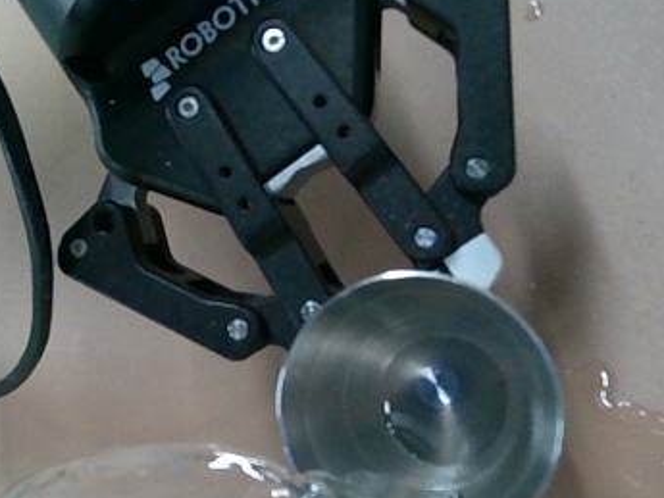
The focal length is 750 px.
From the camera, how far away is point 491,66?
6.70 inches

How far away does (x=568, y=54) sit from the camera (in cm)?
27.7

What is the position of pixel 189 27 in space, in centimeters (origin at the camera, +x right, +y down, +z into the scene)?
(-3.4, -5.3, 18.0)

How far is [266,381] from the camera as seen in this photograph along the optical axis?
31.5cm

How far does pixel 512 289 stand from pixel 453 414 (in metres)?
0.134

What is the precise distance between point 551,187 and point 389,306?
0.149 metres

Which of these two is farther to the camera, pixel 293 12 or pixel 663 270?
pixel 663 270

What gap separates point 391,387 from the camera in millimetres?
144

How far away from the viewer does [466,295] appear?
0.432 ft

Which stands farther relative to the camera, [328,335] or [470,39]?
[470,39]

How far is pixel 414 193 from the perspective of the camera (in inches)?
6.77

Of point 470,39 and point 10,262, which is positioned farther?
point 10,262

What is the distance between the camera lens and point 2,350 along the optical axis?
0.428 m

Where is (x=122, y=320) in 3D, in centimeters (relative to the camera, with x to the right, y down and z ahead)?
(-10.8, 3.7, 37.4)

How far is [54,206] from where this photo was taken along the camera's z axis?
42.9 centimetres

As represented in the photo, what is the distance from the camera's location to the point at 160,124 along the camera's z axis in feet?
0.596

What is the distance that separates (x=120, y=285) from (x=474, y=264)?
8.7cm

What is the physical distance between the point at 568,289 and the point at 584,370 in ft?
0.089

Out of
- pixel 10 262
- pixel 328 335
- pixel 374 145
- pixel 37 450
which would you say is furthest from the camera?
pixel 10 262

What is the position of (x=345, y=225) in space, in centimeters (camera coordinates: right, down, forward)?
(0.5, -0.9, 31.1)

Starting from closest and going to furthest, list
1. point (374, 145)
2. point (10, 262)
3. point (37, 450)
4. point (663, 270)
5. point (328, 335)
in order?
point (328, 335) → point (374, 145) → point (663, 270) → point (37, 450) → point (10, 262)

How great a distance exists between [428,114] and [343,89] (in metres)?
0.136

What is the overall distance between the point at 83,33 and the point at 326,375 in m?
0.098
